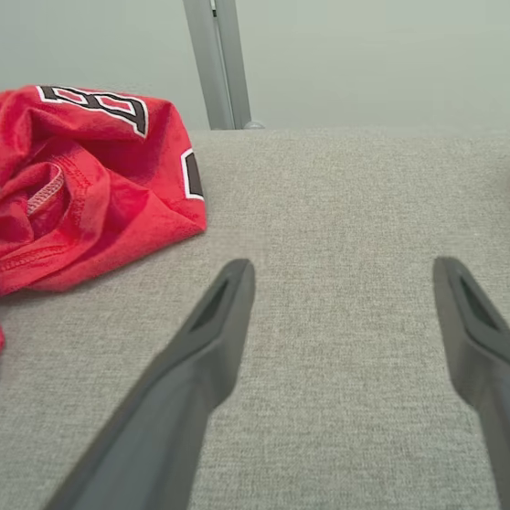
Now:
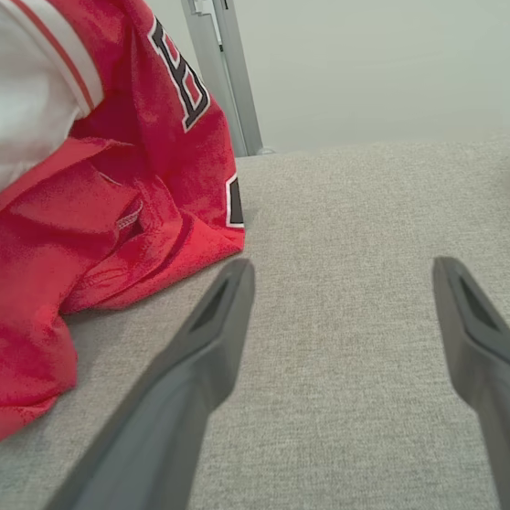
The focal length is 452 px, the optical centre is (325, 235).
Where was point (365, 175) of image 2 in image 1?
[351, 162]
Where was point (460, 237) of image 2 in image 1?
[447, 240]
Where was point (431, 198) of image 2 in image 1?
[420, 194]
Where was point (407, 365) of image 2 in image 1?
[373, 384]
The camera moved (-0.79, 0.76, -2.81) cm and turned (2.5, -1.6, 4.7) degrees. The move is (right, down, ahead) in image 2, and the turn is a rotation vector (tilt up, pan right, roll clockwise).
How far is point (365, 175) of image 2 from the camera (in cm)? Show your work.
In image 1: (351, 162)
Lens distortion: small
With the camera's turn undone = (351, 162) rotated by (-2.5, 1.6, -4.7) degrees = (358, 180)
Parallax in x = 358 − 365 = -7 px, too small to triangulate
Depth ≈ 38.6 cm
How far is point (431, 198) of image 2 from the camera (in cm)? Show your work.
In image 1: (420, 194)
Lens distortion: small
With the camera's turn undone = (420, 194) rotated by (-2.5, 1.6, -4.7) degrees = (430, 205)
Parallax in y = 205 − 198 = 7 px, too small to triangulate
Depth ≈ 33.9 cm
